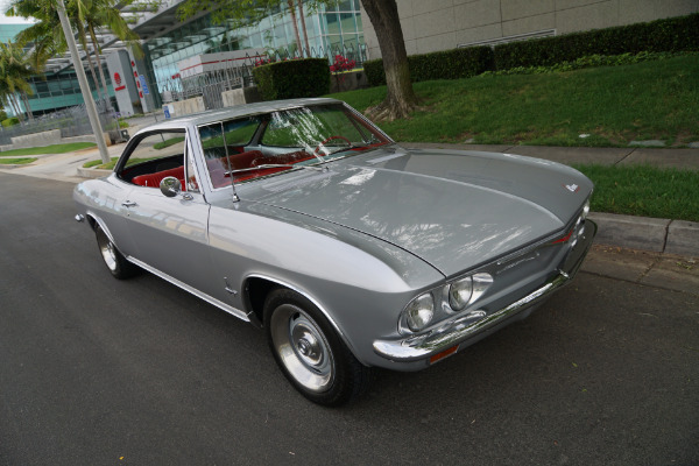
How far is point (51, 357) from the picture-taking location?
379 cm

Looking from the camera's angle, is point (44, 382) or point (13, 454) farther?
point (44, 382)

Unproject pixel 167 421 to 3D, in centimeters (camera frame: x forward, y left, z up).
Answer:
(286, 102, -105)

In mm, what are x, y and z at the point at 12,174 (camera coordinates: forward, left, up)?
(18672, 12309, 2147)

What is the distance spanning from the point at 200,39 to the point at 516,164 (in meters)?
39.1

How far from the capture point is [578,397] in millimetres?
2568

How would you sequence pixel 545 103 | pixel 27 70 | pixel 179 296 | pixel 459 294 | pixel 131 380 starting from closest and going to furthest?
pixel 459 294
pixel 131 380
pixel 179 296
pixel 545 103
pixel 27 70

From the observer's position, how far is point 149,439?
8.91 feet

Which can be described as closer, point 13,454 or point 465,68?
point 13,454

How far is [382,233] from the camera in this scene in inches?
97.7

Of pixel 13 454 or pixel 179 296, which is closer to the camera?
pixel 13 454

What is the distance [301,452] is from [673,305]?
2.53m

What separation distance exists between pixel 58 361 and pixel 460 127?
723 centimetres

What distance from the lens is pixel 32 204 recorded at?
10.7 m

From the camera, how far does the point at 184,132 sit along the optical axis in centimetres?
360

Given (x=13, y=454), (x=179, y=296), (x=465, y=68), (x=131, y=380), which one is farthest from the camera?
(x=465, y=68)

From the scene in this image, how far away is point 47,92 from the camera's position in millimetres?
67312

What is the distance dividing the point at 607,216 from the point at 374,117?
23.4 ft

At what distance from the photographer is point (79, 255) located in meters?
6.31

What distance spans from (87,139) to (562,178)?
84.8 feet

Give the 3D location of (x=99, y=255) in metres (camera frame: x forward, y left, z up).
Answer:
(6.22, 3.04, -0.28)

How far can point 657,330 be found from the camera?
10.0ft

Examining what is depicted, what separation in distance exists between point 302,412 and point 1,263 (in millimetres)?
5548
